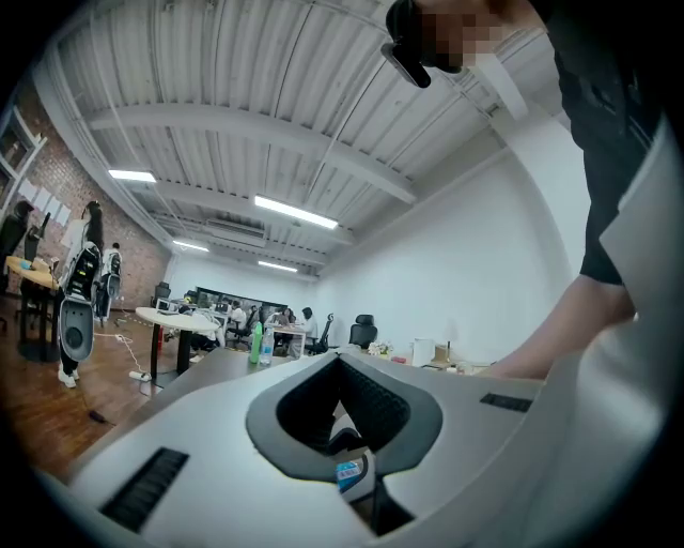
**Question:** Give the 3D distance separating pixel (341, 124) and pixel (280, 334). (Unit: centimeters) Reply in plain English.
**Answer:** That's roughly 425 cm.

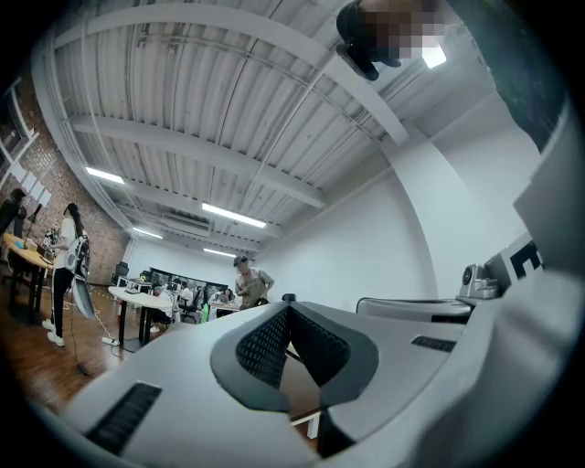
**Question:** Give the 3D distance separating pixel (371, 200) and pixel (346, 260). (Unit: centimeters) Reply in plain English.
**Answer:** That's roughly 94 cm.

